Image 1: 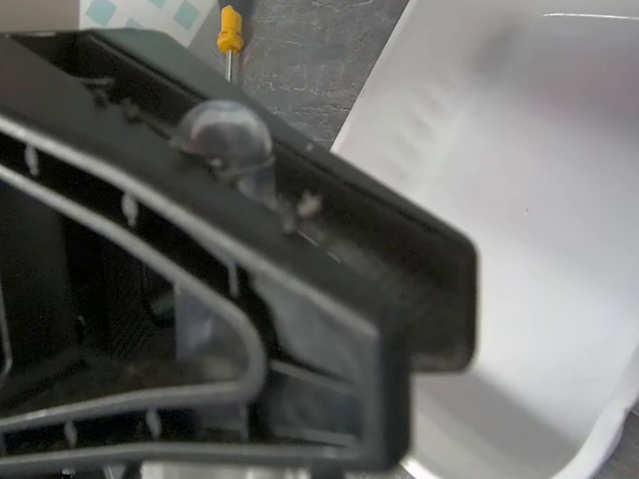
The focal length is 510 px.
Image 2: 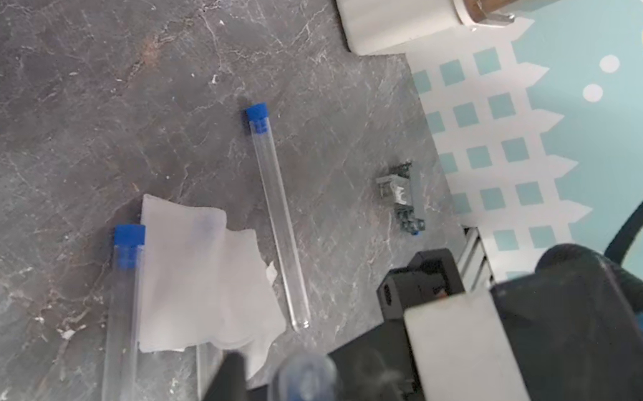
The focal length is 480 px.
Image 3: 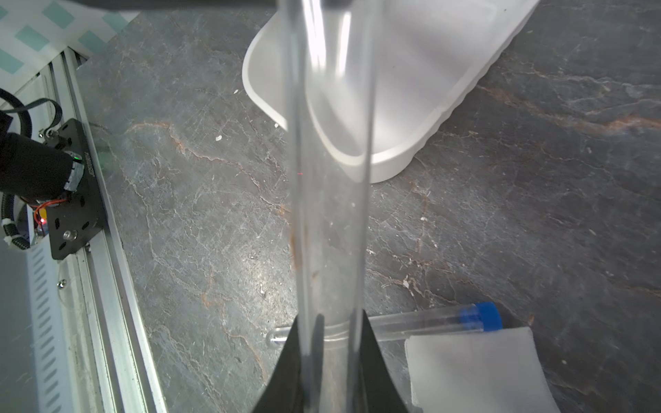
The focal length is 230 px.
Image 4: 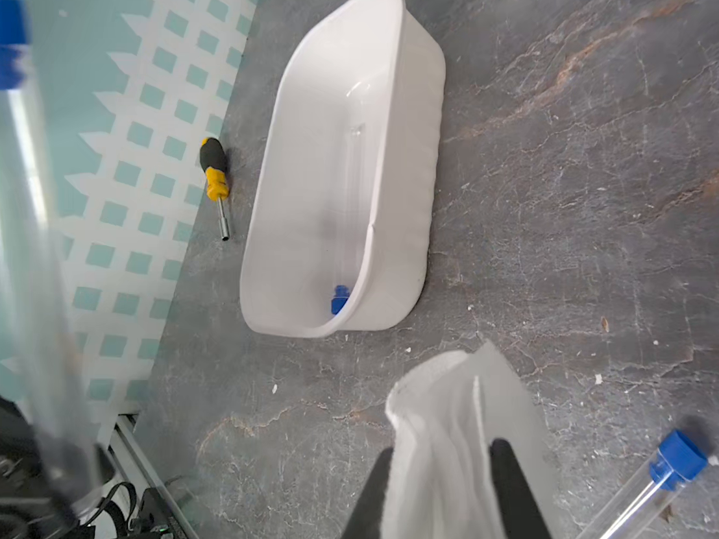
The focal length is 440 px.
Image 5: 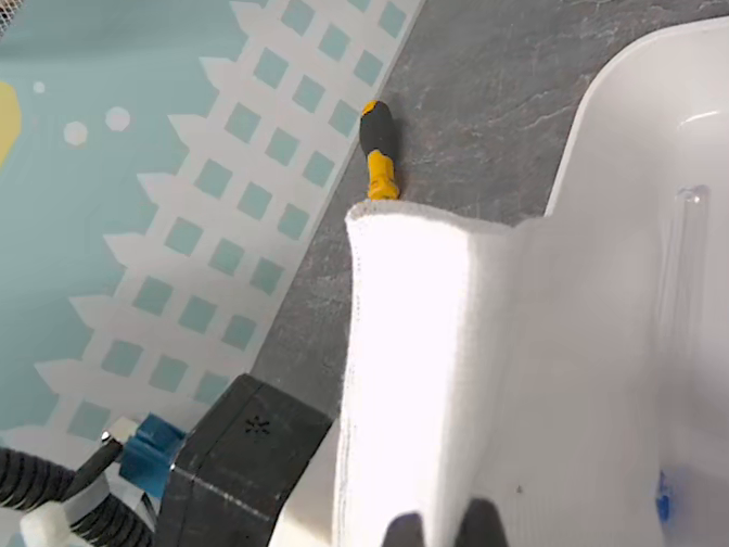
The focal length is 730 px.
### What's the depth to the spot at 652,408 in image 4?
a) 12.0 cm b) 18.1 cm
b) 18.1 cm

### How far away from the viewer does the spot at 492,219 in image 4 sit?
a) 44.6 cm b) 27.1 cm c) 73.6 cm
b) 27.1 cm

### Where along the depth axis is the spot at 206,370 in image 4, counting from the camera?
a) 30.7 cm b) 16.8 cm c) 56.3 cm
c) 56.3 cm

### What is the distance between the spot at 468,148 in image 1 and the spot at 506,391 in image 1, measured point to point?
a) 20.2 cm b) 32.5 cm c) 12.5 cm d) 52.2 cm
c) 12.5 cm

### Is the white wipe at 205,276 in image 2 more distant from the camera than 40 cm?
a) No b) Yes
a) No

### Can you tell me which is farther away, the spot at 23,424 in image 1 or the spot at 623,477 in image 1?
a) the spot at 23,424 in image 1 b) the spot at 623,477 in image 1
b) the spot at 623,477 in image 1

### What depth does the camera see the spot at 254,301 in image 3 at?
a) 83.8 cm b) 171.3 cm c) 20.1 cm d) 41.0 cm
c) 20.1 cm

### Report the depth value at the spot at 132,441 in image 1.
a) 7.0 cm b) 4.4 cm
a) 7.0 cm

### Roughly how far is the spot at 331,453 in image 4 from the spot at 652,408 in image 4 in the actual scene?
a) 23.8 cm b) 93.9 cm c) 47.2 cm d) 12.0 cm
a) 23.8 cm

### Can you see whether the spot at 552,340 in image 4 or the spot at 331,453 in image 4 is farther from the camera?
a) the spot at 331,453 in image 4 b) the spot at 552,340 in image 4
a) the spot at 331,453 in image 4

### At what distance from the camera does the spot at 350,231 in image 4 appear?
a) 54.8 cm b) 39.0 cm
b) 39.0 cm

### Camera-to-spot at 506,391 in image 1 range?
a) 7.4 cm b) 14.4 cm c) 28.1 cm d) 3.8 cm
c) 28.1 cm

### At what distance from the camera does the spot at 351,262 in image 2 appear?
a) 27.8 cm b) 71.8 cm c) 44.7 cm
c) 44.7 cm

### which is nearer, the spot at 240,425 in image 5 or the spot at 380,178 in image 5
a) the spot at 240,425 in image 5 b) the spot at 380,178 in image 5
a) the spot at 240,425 in image 5

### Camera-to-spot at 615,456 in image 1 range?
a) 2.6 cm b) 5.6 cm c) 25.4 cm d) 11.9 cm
c) 25.4 cm

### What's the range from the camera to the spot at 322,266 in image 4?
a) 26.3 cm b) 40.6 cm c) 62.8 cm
b) 40.6 cm

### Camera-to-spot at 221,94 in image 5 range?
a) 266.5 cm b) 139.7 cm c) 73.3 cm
c) 73.3 cm

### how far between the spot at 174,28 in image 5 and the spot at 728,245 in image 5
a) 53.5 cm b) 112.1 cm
a) 53.5 cm

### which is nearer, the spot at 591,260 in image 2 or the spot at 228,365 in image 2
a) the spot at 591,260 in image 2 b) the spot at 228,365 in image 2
b) the spot at 228,365 in image 2

